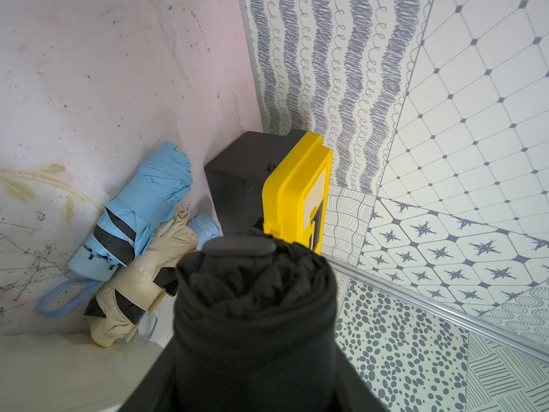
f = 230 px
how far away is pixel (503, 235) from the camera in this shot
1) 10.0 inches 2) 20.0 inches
2)
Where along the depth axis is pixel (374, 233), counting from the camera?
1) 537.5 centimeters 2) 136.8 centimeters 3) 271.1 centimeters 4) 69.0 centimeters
4)
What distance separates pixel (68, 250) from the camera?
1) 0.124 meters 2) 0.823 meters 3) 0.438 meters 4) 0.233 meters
4)
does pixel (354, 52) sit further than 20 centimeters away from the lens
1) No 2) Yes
2)
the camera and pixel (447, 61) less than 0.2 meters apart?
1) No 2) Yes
1)
